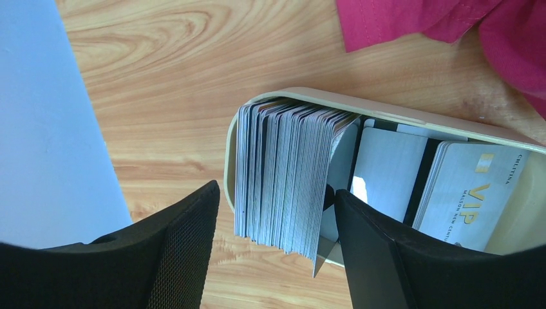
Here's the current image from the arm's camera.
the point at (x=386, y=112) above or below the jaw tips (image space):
above
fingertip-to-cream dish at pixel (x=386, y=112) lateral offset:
5cm to the right
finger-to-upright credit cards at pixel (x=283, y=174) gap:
2cm
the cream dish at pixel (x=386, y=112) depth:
14cm
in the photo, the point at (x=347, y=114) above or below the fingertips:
above
